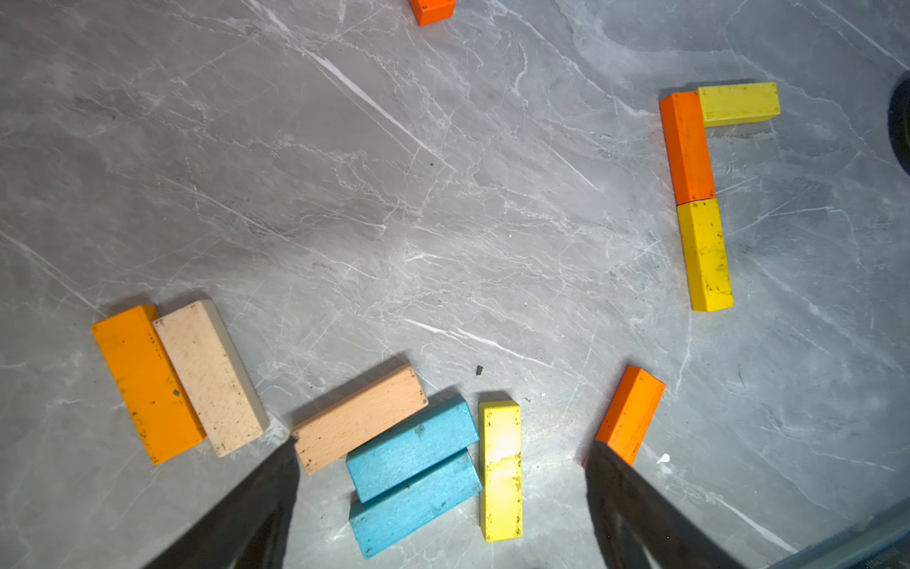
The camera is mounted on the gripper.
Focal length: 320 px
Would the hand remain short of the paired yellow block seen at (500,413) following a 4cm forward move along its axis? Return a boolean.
true

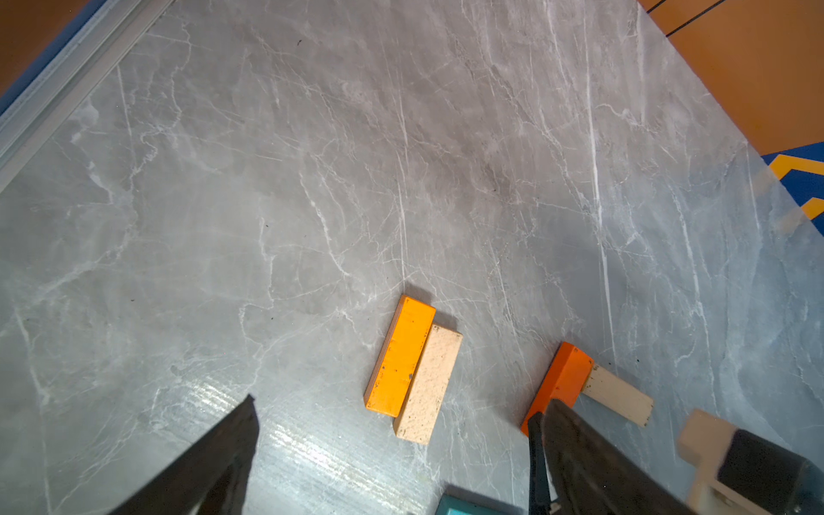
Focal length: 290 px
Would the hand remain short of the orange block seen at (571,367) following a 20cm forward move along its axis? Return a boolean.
false

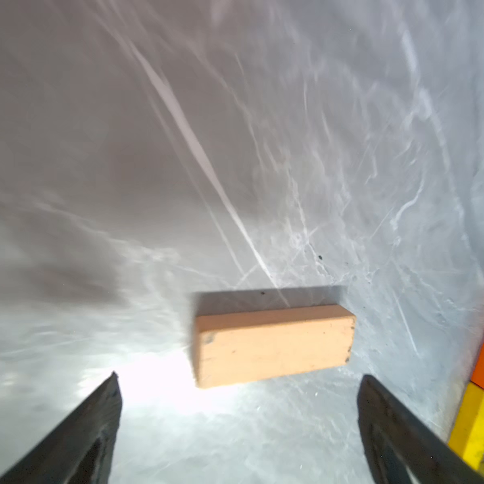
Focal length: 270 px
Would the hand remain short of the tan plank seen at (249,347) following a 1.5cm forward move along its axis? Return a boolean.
true

